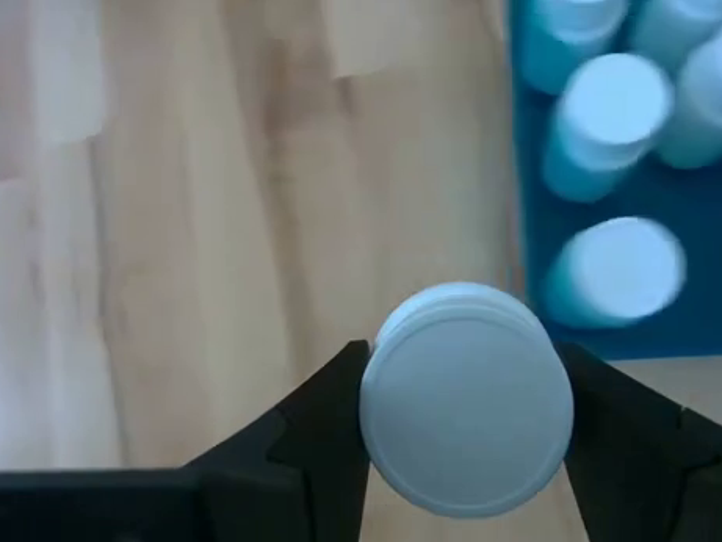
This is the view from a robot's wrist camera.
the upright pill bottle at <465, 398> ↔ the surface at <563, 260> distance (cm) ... 12.3
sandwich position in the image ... No sandwich in view
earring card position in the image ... Earring card not found
